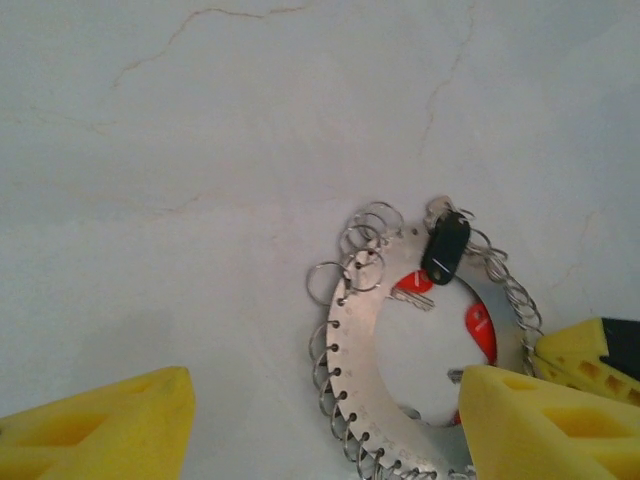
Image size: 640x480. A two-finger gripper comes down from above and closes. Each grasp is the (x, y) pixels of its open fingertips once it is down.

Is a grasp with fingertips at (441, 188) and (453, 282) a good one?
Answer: No

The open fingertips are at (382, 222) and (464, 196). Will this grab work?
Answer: No

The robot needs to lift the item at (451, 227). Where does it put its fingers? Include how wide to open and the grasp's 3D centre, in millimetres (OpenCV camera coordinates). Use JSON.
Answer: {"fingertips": [[416, 225], [468, 263]], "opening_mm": 44, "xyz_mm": [75, 3, 241]}

